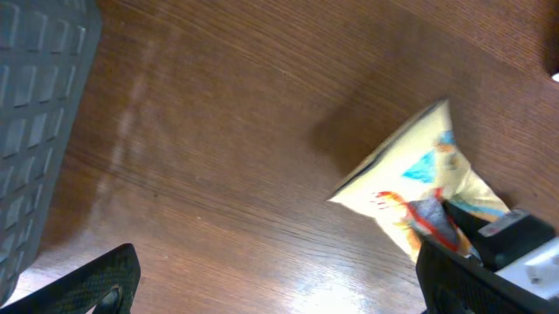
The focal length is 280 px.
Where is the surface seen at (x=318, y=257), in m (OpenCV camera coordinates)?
(0.045, 0.117, 0.333)

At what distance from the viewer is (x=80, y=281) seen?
0.07m

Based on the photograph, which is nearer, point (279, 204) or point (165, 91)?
point (165, 91)

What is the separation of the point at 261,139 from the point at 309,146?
5.1cm

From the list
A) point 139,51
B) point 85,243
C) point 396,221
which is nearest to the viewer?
point 139,51

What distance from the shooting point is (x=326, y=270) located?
1.109 feet

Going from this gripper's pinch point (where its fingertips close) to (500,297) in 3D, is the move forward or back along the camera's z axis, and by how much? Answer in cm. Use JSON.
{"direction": "back", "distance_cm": 3.2}

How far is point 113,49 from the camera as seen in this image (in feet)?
0.86

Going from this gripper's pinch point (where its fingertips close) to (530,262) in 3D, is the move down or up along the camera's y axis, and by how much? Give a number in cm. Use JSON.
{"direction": "down", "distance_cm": 3.3}

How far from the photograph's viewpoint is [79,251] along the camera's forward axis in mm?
316

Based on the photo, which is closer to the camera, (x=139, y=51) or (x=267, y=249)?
(x=139, y=51)

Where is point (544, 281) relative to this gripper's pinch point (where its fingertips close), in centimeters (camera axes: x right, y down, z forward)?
(17.2, 4.6, 8.7)

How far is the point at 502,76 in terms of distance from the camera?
0.946ft

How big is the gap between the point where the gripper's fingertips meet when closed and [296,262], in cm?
25.4

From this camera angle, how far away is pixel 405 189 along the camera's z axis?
27.7 cm

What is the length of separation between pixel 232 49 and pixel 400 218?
0.23 m

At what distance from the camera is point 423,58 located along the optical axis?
280 millimetres

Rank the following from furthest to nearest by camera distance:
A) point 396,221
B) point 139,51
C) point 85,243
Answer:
point 85,243
point 396,221
point 139,51

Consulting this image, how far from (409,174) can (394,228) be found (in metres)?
0.06

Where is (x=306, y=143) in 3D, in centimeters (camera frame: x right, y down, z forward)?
(2.7, -1.5, 29.6)

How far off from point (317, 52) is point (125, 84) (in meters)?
0.19

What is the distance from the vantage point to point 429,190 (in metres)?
0.28

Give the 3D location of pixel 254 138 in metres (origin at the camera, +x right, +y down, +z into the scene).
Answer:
(-0.026, -0.020, 0.292)

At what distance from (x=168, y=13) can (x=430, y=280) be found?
285 millimetres

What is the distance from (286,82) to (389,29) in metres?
0.11

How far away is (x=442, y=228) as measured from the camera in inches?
11.09

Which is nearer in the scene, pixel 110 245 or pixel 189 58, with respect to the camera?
pixel 189 58
